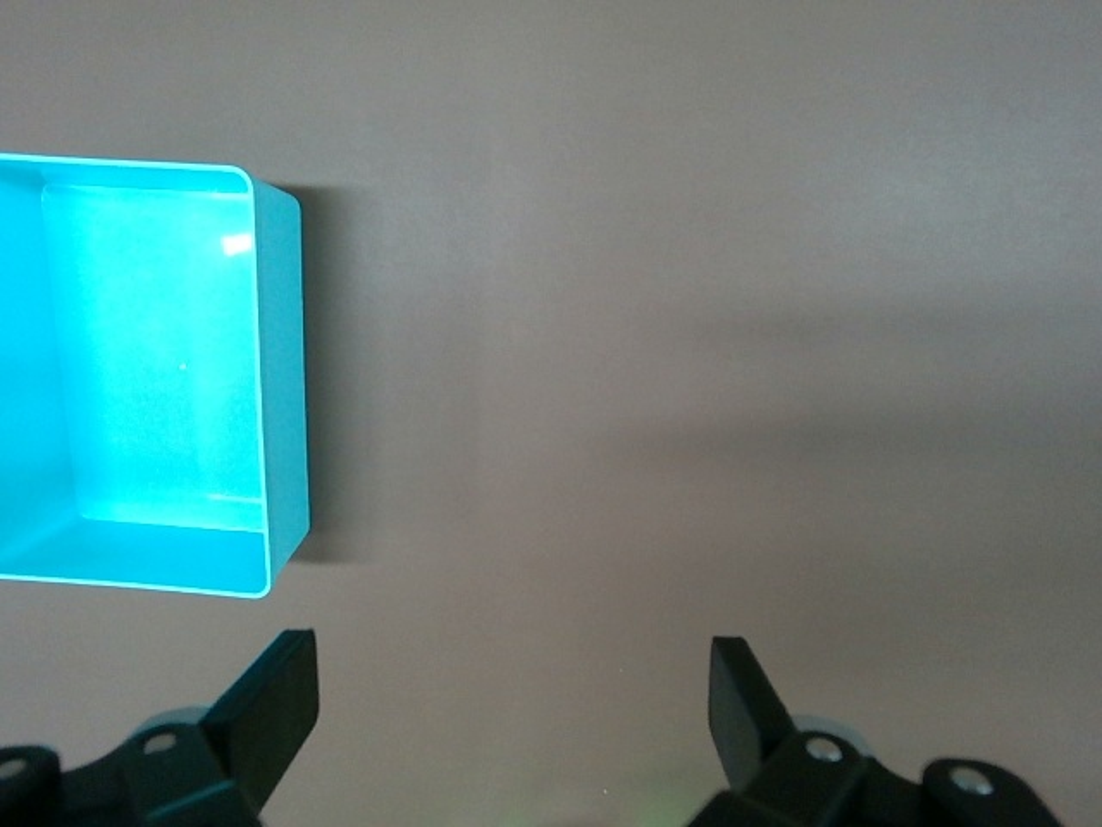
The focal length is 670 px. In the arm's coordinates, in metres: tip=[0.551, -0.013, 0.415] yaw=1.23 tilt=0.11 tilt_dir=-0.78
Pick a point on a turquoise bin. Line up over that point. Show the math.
Turquoise bin: pixel (284, 381)
Going straight down, the gripper lands at: (567, 401)
Gap right in the picture ≈ -0.222 m
Gap up in the picture ≈ 0.028 m
Picture right, in the arm's axes = (cos(yaw), sin(yaw)) = (cos(1.23), sin(1.23)) = (0.334, 0.942)
Picture up, in the arm's axes = (-sin(yaw), cos(yaw)) = (-0.942, 0.334)
Move = gap right · picture right + gap up · picture up = -0.222 · (0.334, 0.942) + 0.028 · (-0.942, 0.334) = (-0.101, -0.200) m
New position = tip + move = (0.551, -0.013) + (-0.101, -0.200) = (0.450, -0.213) m
Length of the move = √((-0.101)² + (-0.200)²) = 0.224 m
Lined up to begin with (within 0.02 m)? 0.224 ≥ 0.02, so no
